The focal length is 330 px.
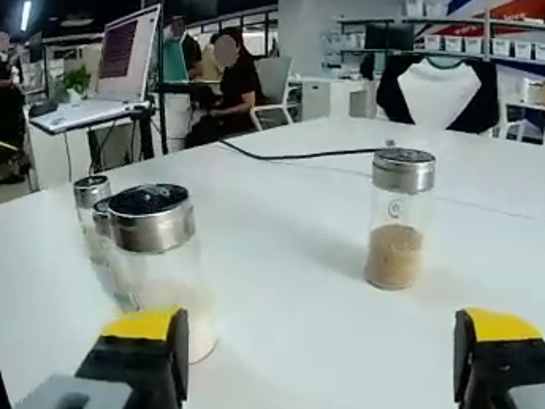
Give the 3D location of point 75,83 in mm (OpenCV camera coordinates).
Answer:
(-1887, -1038, 2571)

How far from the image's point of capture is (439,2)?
157.42 inches

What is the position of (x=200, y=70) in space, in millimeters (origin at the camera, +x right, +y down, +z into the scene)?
(-667, -1158, 2738)

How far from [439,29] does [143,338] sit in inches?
214.51

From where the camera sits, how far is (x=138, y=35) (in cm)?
72.1

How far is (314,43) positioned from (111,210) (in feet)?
18.731

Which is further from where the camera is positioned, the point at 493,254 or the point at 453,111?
the point at 453,111

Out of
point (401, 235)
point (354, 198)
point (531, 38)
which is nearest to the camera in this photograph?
point (401, 235)

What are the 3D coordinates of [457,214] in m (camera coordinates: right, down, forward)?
(0.254, 0.020, 0.414)

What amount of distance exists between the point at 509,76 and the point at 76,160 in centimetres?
496.8

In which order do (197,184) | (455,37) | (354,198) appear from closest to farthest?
(354,198)
(197,184)
(455,37)

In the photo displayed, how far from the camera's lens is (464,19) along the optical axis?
3.738 meters

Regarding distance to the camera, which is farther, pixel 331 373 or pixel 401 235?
pixel 401 235

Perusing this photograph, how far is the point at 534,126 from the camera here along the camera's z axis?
3.185 meters

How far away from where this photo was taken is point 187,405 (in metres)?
0.186

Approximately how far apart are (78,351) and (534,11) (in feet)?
17.833

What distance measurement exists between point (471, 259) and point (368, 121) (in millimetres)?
886

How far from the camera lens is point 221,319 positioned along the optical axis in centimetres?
26.7

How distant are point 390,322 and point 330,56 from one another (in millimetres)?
5601

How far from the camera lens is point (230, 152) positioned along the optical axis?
758mm

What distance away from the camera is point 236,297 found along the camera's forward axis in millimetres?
294

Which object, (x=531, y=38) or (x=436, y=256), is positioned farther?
(x=531, y=38)

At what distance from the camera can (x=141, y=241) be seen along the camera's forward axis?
0.175m
